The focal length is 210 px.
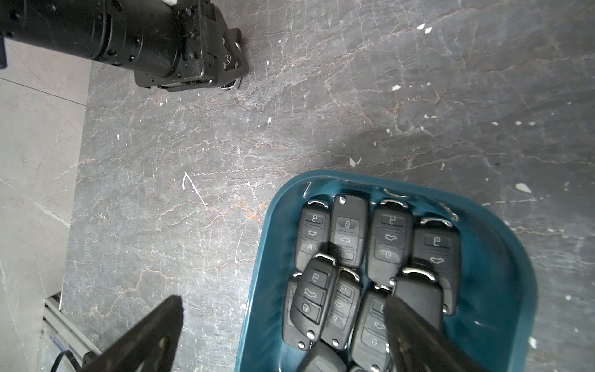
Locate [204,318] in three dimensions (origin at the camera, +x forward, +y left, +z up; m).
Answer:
(0.286, 0.112, -0.169)

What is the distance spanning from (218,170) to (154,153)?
0.473 ft

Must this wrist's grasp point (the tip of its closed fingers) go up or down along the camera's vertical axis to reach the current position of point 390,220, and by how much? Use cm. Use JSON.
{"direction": "up", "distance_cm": 2.3}

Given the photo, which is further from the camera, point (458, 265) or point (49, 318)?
point (49, 318)

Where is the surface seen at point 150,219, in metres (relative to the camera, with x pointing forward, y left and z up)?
(0.344, 0.224, -0.051)

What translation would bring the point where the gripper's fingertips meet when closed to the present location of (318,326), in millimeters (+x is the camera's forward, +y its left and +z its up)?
(85, -27, -62)

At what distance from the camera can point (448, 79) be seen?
0.589 ft

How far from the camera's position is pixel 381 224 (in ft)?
0.59

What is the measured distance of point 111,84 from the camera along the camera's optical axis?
1.377ft

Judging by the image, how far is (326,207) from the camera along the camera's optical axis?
0.20m

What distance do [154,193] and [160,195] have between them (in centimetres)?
1.5

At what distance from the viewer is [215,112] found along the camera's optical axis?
292mm

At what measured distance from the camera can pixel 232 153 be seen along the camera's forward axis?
0.906 feet

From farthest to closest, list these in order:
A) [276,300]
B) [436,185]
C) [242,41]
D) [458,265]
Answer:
[242,41]
[276,300]
[436,185]
[458,265]

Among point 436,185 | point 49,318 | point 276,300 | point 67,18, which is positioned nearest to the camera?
point 67,18

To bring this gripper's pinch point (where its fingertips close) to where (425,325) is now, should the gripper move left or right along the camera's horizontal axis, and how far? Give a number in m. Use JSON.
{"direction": "right", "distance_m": 0.048}

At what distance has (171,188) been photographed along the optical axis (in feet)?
1.07

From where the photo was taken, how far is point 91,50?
5.33 inches

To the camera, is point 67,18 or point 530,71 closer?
point 67,18

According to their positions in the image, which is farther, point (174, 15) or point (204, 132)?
point (204, 132)

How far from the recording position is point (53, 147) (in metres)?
0.47

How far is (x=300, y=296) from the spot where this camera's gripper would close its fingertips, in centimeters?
10.4

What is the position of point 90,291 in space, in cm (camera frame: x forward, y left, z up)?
(41.4, 38.9, -19.5)

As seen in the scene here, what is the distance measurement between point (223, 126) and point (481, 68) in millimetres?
271

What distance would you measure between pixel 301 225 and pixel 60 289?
686mm

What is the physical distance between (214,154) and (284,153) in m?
0.11

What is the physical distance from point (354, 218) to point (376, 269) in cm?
4.4
